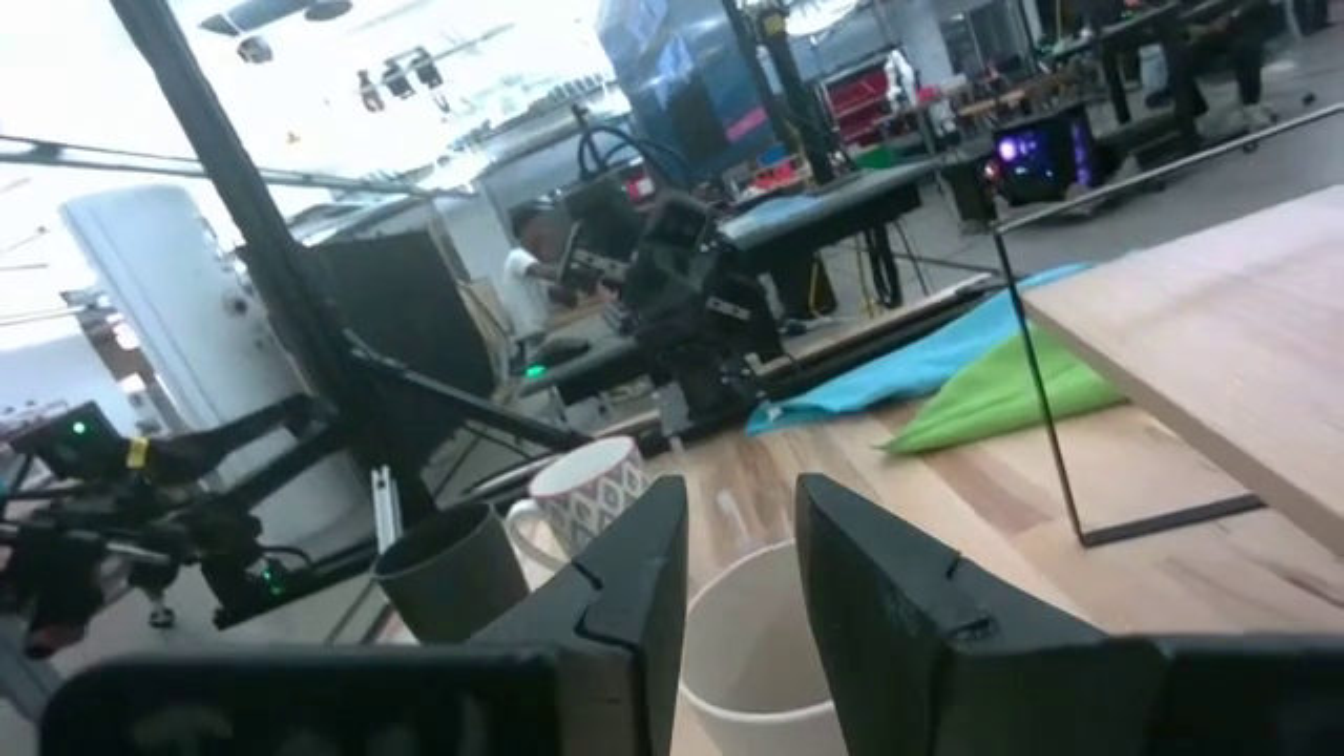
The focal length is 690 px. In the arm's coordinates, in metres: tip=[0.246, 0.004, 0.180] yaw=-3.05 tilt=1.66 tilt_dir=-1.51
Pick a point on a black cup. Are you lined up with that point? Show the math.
Black cup: at (446, 574)
Where the gripper would land if lowered straight down: below the picture
Offset right in the picture ≈ -0.184 m
Offset up in the picture ≈ 0.242 m
Picture right, in the arm's axes = (cos(yaw), sin(yaw)) = (cos(-3.05), sin(-3.05)) = (-0.996, -0.091)
Picture up, in the arm's axes = (-sin(yaw), cos(yaw)) = (0.091, -0.996)
Move = offset right × picture right + offset up × picture up = -0.184 × (-0.996, -0.091) + 0.242 × (0.091, -0.996) = (0.205, -0.224) m
New position = tip + move = (0.246, 0.004) + (0.205, -0.224) = (0.451, -0.220) m
Distance to move = √(0.205² + (-0.224)²) = 0.304 m
Lined up (within 0.02 m)? 0.304 ≥ 0.02, so no
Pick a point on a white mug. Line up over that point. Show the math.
White mug: at (591, 484)
Where the gripper would land if lowered straight down: below the picture
Offset right in the picture ≈ -0.109 m
Offset up in the picture ≈ 0.328 m
Picture right, in the arm's axes = (cos(yaw), sin(yaw)) = (cos(-3.05), sin(-3.05)) = (-0.996, -0.091)
Picture up, in the arm's axes = (-sin(yaw), cos(yaw)) = (0.091, -0.996)
Move = offset right × picture right + offset up × picture up = -0.109 × (-0.996, -0.091) + 0.328 × (0.091, -0.996) = (0.138, -0.317) m
New position = tip + move = (0.246, 0.004) + (0.138, -0.317) = (0.384, -0.313) m
Distance to move = √(0.138² + (-0.317)²) = 0.346 m
Lined up before the move (within 0.02 m)? 0.346 ≥ 0.02, so no
